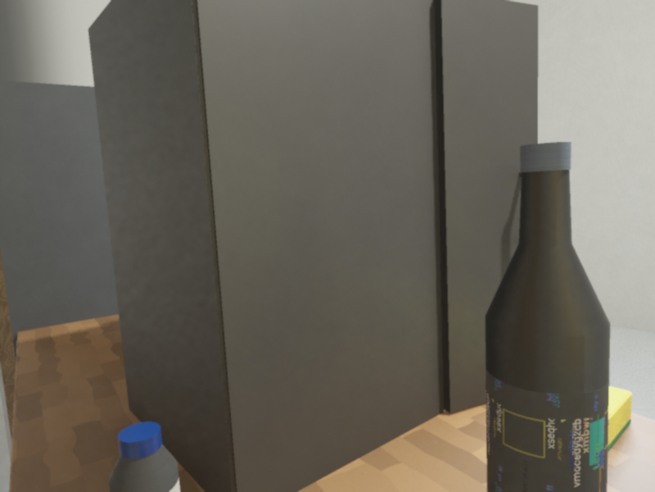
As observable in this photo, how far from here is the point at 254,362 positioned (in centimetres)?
40.3

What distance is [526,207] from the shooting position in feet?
0.99

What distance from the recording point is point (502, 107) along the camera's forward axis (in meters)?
0.56

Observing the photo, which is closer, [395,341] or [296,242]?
[296,242]

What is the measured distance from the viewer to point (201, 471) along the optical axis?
0.45 metres

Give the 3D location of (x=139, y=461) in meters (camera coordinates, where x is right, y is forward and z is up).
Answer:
(-0.137, 0.344, -0.157)

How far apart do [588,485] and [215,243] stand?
11.99 inches

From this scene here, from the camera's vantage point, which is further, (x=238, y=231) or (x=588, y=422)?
(x=238, y=231)

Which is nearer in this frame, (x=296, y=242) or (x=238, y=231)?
(x=238, y=231)

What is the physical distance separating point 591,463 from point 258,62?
0.37 m

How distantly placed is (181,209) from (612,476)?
1.533 feet

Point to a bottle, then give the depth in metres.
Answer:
[546,348], 0.283 metres

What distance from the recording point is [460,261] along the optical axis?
1.822 feet

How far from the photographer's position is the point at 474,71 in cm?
53.9

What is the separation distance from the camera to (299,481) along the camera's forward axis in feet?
1.45

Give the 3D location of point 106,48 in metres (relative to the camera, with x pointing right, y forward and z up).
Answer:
(-0.246, 0.525, 0.220)

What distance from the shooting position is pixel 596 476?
0.29 metres

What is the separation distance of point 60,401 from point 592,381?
0.68 m
